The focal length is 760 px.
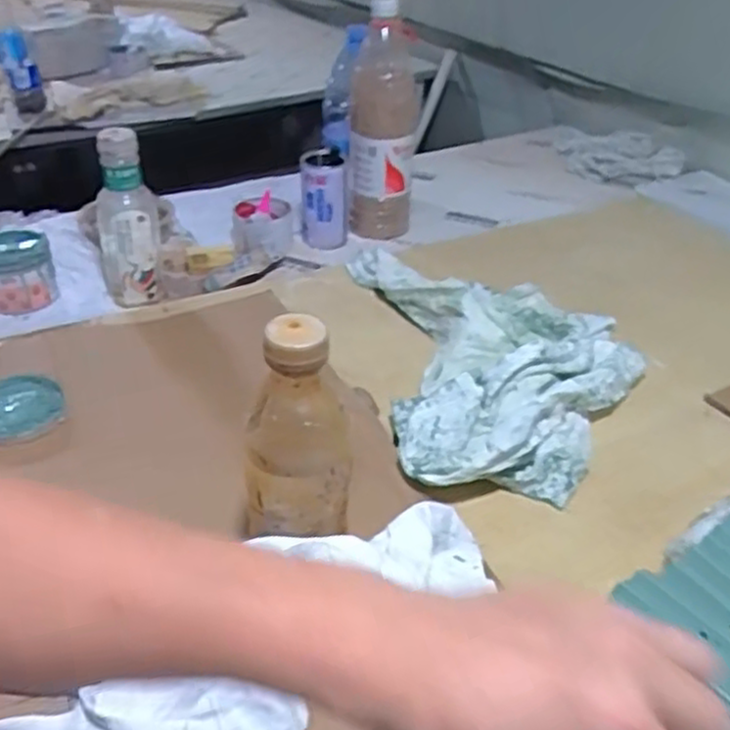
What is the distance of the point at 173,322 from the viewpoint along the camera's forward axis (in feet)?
2.797

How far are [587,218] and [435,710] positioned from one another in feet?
2.987

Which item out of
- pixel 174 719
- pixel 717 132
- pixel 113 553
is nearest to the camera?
pixel 113 553

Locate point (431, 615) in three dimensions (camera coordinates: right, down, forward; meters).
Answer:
(0.022, 0.084, 0.254)

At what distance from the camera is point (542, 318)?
85.5 cm

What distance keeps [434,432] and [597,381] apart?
0.162 metres

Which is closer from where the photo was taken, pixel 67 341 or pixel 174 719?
pixel 174 719

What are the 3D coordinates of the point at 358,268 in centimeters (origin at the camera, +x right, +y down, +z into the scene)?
(-0.8, -12.0, 93.9)

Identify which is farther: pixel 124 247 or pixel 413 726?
pixel 124 247

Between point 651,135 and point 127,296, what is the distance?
3.053 ft

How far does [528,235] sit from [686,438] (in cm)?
43.2

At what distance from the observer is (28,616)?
25.0 centimetres

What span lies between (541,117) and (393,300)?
0.870 metres

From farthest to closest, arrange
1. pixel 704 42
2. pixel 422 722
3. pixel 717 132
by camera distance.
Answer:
pixel 704 42 > pixel 717 132 > pixel 422 722

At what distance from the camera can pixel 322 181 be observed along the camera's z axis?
1002 millimetres

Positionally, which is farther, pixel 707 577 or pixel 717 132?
pixel 717 132

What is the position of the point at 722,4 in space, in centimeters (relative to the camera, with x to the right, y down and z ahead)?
(84.2, -84.9, 178.2)

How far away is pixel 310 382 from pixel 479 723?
0.264 metres

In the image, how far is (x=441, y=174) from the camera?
1301mm

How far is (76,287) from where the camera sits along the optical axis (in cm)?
94.8

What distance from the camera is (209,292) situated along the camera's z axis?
92.7 cm

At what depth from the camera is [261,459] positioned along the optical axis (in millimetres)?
478

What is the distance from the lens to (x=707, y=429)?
2.364 feet
